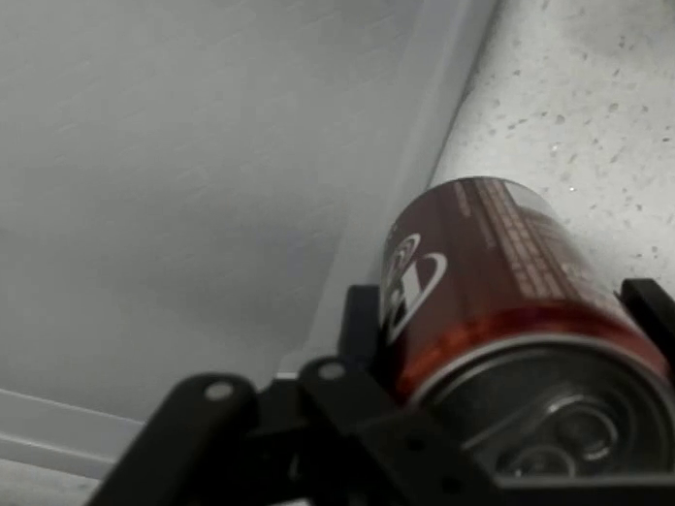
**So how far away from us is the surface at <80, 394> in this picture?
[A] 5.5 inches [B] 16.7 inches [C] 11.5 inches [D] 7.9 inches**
[C]

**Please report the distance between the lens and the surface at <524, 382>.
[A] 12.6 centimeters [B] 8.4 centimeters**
[A]

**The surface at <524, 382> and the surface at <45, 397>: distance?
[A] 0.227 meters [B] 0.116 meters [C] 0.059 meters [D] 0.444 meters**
[A]

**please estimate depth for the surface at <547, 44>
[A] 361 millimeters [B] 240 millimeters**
[B]

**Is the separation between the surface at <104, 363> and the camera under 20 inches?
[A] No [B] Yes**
[B]

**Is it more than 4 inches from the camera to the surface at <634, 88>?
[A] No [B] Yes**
[B]

